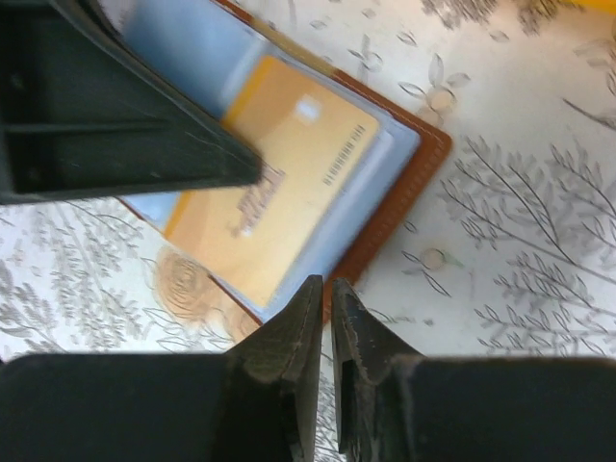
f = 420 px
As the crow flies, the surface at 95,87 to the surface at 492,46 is 13.7 centimeters.
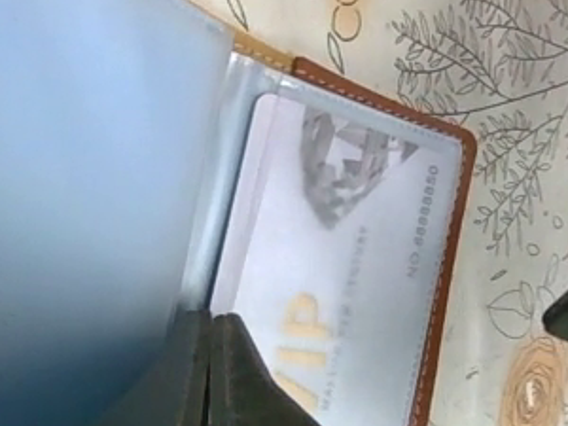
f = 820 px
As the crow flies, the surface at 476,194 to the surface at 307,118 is 7.9 centimeters.
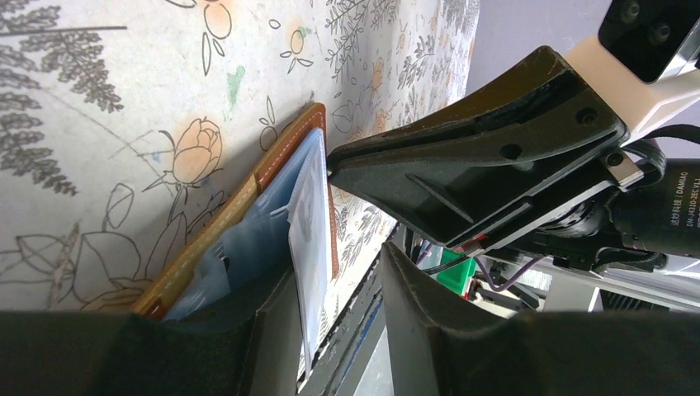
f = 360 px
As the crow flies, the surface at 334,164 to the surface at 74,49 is 10.8 centimeters.
